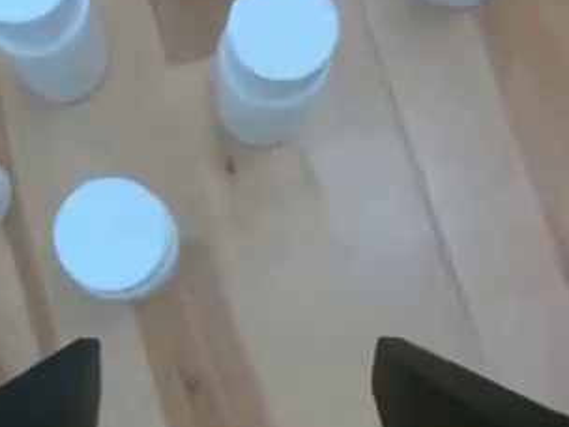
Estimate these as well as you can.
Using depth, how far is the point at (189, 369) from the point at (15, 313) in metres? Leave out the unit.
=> 0.077
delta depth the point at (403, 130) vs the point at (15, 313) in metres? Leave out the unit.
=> 0.036
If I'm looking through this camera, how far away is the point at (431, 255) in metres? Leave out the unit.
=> 0.267
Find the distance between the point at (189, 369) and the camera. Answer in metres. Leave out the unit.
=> 0.245
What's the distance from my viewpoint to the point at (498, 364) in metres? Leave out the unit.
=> 0.263
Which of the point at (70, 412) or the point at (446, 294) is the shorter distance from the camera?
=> point at (70, 412)
